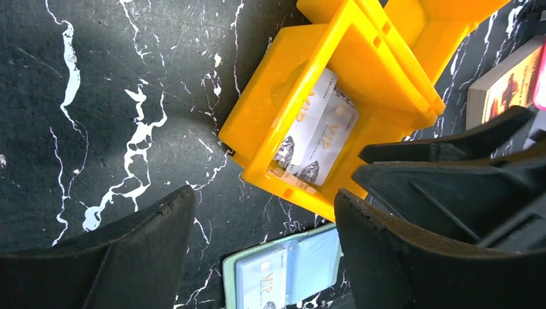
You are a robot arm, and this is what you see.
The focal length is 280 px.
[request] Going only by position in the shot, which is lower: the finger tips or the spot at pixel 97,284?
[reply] The spot at pixel 97,284 is lower in the shot.
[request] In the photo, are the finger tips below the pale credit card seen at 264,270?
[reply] No.
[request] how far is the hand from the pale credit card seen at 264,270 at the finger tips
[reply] Something like 17.3 cm.
